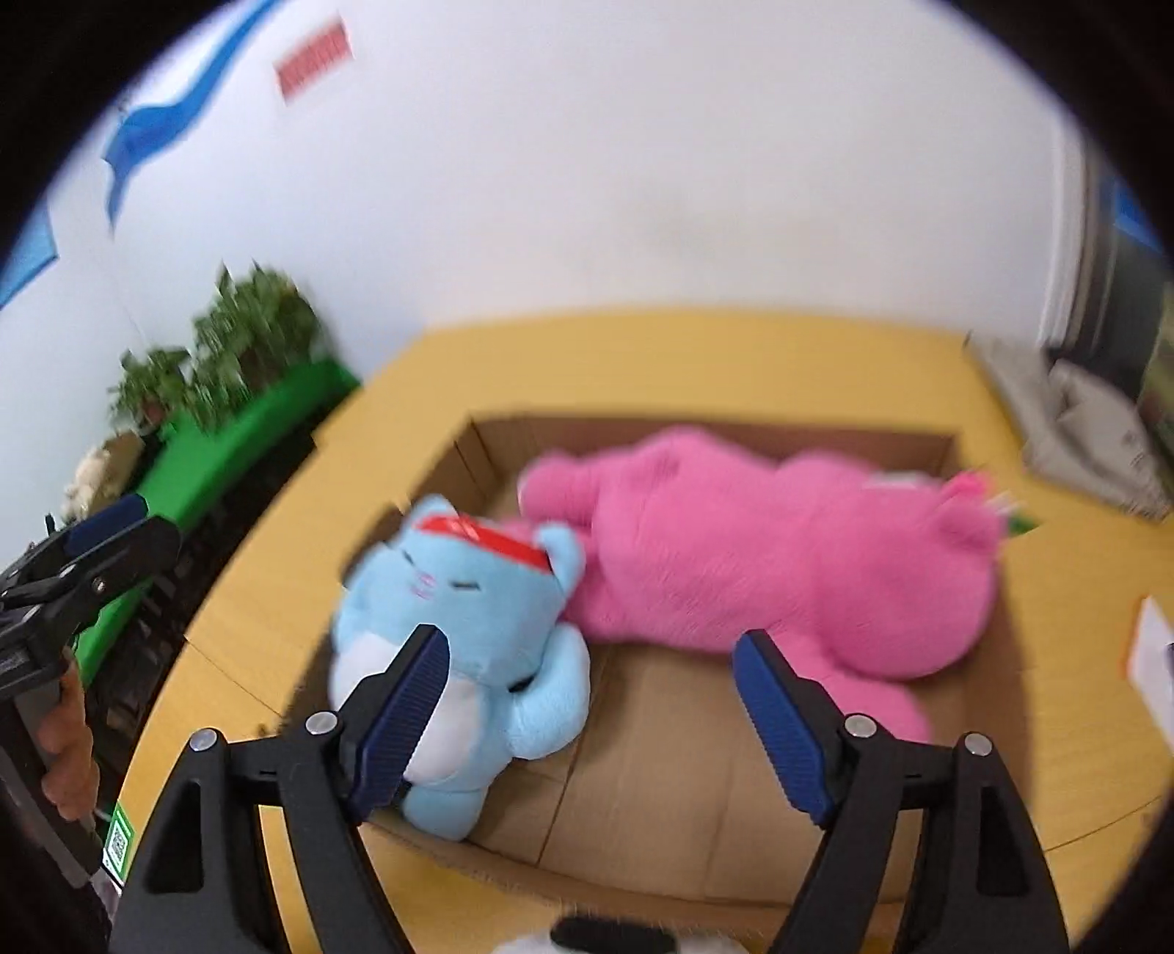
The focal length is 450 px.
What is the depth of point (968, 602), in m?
0.183
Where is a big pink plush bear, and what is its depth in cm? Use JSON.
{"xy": [866, 571], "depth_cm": 20.8}
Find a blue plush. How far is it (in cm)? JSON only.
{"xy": [519, 684], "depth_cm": 24.7}
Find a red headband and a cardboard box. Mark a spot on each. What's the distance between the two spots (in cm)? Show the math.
Red headband: at (450, 525), depth ≈ 24.8 cm
Cardboard box: at (662, 816), depth ≈ 21.8 cm
Gap across the image ≈ 21.1 cm
Depth gap = 24.8 − 21.8 = 3.0 cm
Total distance = √(gap across the image² + depth gap²) = √(21.1² + 3.0²) = 21.3 cm
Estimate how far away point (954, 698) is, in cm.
21.5
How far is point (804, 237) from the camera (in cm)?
58.1
